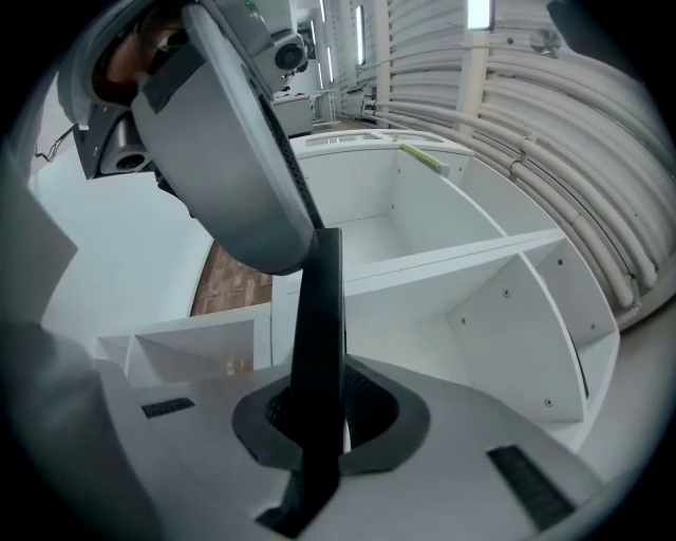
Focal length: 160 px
<question>Tell me whether the shelf at (465, 254) is closer to the camera than point (271, 343).</question>
<answer>no</answer>
<question>I'm checking: point (312, 142) further than 300 mm from the camera?</question>
<answer>yes</answer>
<question>What's the z-distance of point (449, 240) from the camera? No need to be exact. Tell me briefly.</question>
<answer>Estimated at 292 mm.</answer>
<question>Can you tell me which is farther away, point (349, 238) or point (273, 357)? Answer in a sentence.</question>
<answer>The more distant is point (349, 238).</answer>
<question>I'm checking: point (342, 145) further than 200 mm from the camera?</question>
<answer>yes</answer>
<question>How far into the scene is point (360, 200), counting from the camera? No need to be exact. Tell me briefly.</question>
<answer>508 mm or so.</answer>
<question>what is distance between the shelf at (465, 254) and point (312, 142)
No need to be exact. Tell me briefly.</question>
<answer>Best guess: 600 mm.</answer>
